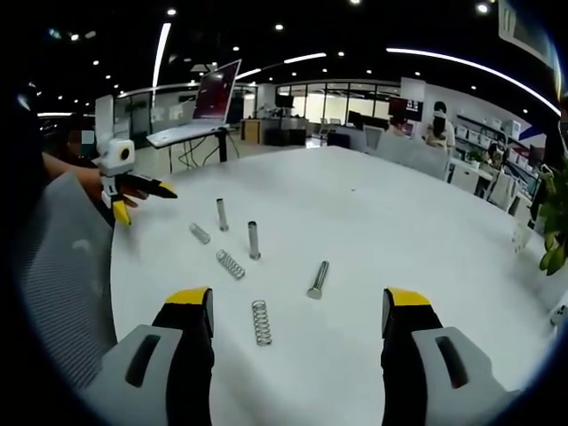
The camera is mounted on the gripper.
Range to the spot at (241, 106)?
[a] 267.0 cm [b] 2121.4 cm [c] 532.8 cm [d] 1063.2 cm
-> [c]
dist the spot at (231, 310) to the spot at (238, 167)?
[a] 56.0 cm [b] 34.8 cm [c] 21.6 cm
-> [a]
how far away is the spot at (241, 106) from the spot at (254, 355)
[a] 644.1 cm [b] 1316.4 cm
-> [a]
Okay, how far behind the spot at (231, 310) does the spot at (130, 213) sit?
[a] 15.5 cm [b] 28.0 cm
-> [a]
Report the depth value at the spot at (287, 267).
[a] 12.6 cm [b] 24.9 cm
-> [b]
